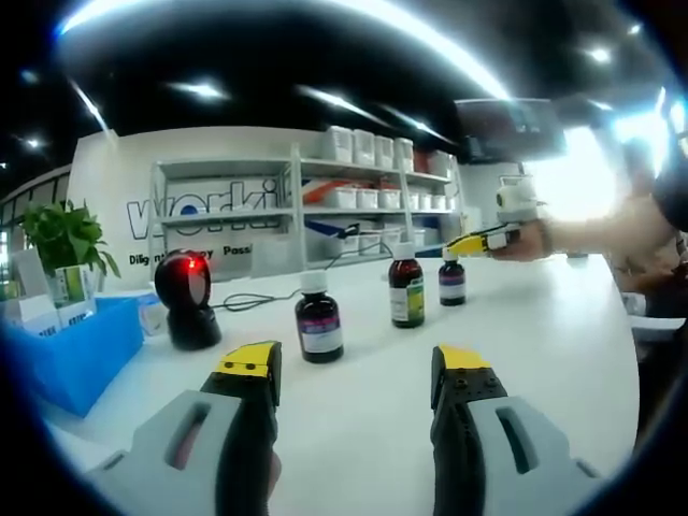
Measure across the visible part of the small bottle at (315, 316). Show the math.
Physical size ≈ 4.2 cm
Edges: (297, 320), (337, 313)
Apparent size = √((337 − 297)² + (320 − 313)²) = 41 px
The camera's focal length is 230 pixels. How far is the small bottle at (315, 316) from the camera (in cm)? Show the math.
Depth = focal length × physical size ÷ apparent size = 230 × 4.2 ÷ 41 = 23.6 cm
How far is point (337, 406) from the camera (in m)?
0.14
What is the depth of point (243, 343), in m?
0.27
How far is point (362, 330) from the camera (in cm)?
31.0
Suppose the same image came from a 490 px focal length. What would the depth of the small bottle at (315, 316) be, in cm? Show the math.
Depth = focal length × physical size ÷ apparent size = 490 × 4.2 ÷ 41 = 50.2 cm
